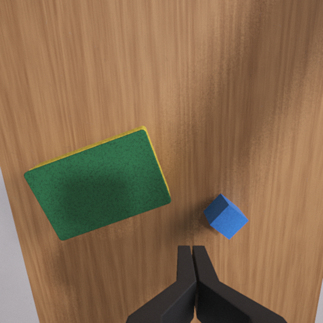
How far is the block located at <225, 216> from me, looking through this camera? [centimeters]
21 cm.
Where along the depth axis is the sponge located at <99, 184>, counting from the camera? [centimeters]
19 cm.
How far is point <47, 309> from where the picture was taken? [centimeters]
26 cm.
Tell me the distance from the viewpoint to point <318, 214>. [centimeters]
25 cm.
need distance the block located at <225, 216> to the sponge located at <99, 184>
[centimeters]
12 cm.
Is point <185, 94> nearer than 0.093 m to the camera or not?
No.
